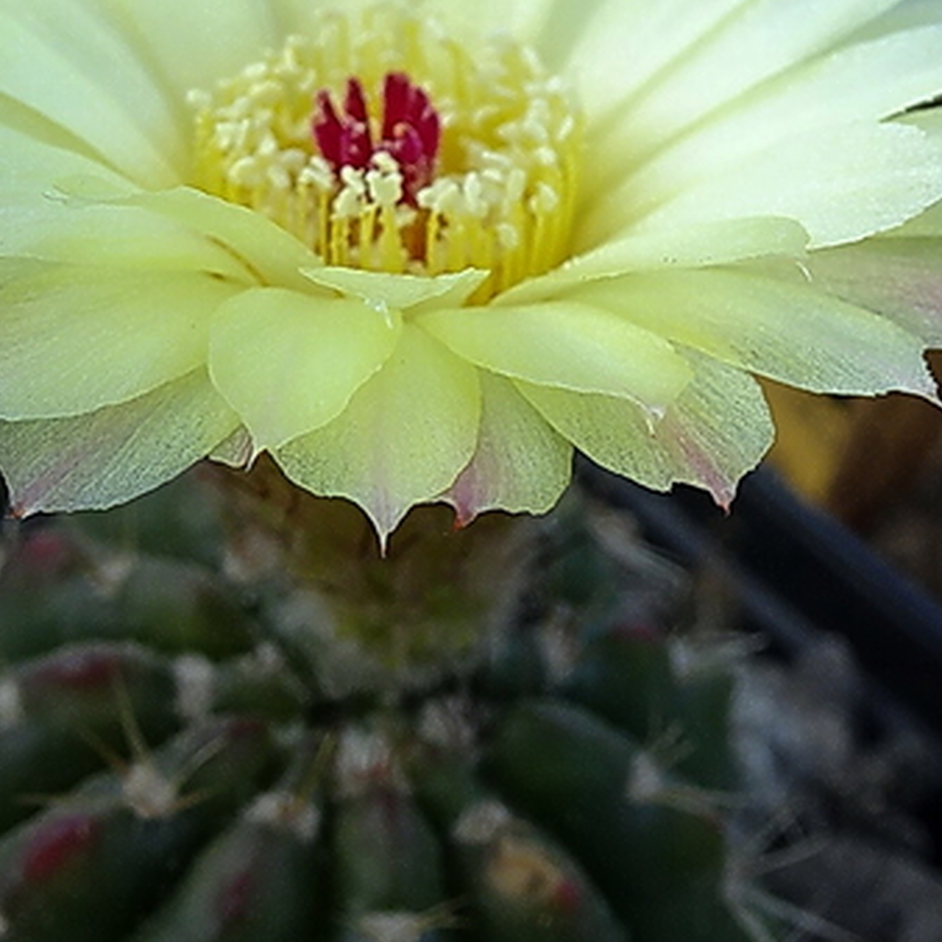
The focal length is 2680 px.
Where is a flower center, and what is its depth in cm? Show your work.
Position in the image: (399, 149)
Edge pixels: (193, 110), (575, 179)
Size in the image = √((575 − 193)² + (179 − 110)²) = 388 px
Real size ≈ 1.8 cm
Distance from the camera = focal length × real size ÷ size in the image = 2680 × 1.8 ÷ 388 = 12.4 cm
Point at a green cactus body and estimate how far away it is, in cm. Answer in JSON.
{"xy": [285, 915], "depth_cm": 12.4}
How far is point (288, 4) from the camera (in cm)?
13.1
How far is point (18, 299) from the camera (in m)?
0.106
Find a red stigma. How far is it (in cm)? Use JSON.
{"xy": [388, 135], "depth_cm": 12.3}
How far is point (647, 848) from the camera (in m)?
0.131
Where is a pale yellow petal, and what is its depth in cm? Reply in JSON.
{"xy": [790, 23], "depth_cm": 12.0}
